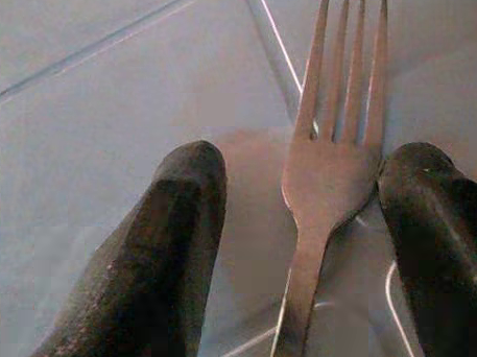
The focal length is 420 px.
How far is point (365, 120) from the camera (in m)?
0.109
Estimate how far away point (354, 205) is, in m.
0.097
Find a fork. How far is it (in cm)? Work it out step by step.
Location: (329, 174)
Endpoints: (282, 181), (368, 200)
Size in the image = sqrt((368 - 282)**2 + (200 - 181)**2) = 88 px
True size ~ 2.1 cm
Depth = focal length * true size / size in the image = 420 * 2.1 / 88 = 10.0 cm
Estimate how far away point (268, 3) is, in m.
0.135
